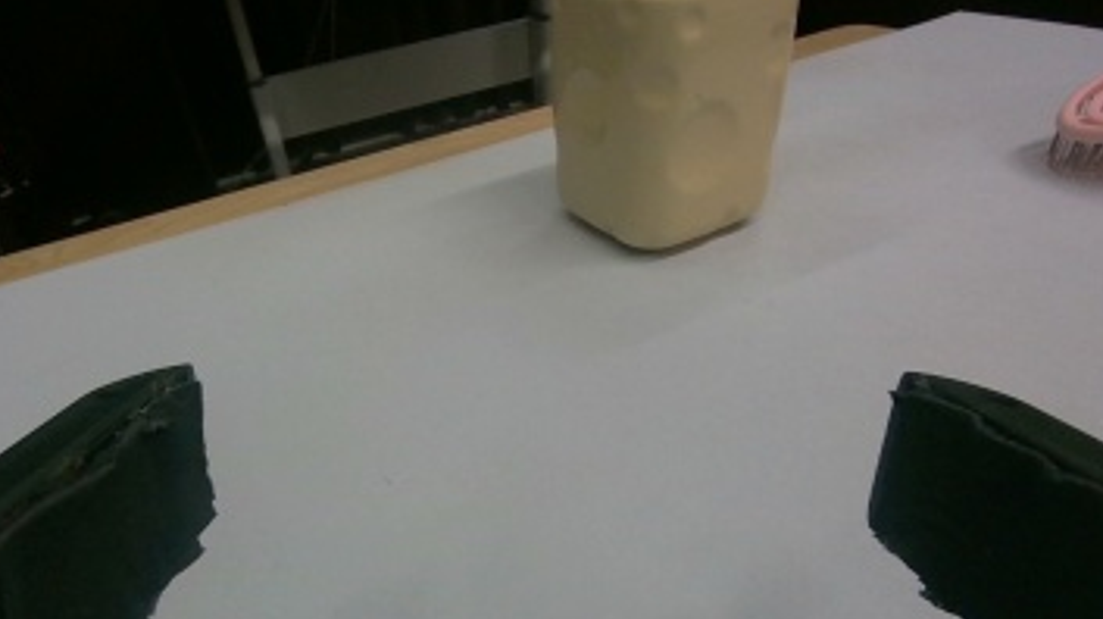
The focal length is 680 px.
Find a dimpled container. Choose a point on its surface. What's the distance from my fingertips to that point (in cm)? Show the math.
Where the fingertips would meet: pixel (532, 415), depth ~ 11.4 cm
Dimpled container: pixel (670, 110), depth ~ 26.9 cm
Forward = object depth - fingertip depth = 26.9 - 11.4 = 15.5 cm
Right of the fingertips ~ 6.8 cm
Down from the fingertips ~ -11.1 cm
Total distance = sqrt(forward**2 + right**2 + down**2) = sqrt(15.5**2 + 6.8**2 + (-11.1)**2) = 20.2 cm
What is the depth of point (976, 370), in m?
0.235
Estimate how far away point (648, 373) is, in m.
0.252
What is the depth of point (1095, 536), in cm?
6.3
